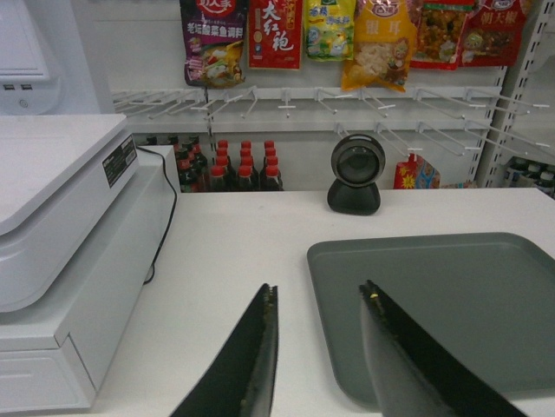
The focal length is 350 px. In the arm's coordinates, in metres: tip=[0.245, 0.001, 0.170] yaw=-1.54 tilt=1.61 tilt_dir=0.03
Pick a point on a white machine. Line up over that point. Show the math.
White machine: at (61, 218)
Going straight down, the gripper lands: below the image
Offset right in the image ≈ -0.195 m
Offset up in the image ≈ 0.178 m
Image right, in the arm's axes = (cos(yaw), sin(yaw)) = (cos(-1.54), sin(-1.54)) = (0.031, -1.000)
Image up, in the arm's axes = (-sin(yaw), cos(yaw)) = (1.000, 0.031)
Move = offset right × image right + offset up × image up = -0.195 × (0.031, -1.000) + 0.178 × (1.000, 0.031) = (0.172, 0.201) m
New position = tip + move = (0.245, 0.001) + (0.172, 0.201) = (0.417, 0.202) m
Distance to move = √(0.172² + 0.201²) = 0.265 m
Lined up to begin with (within 0.02 m)? 0.265 ≥ 0.02, so no
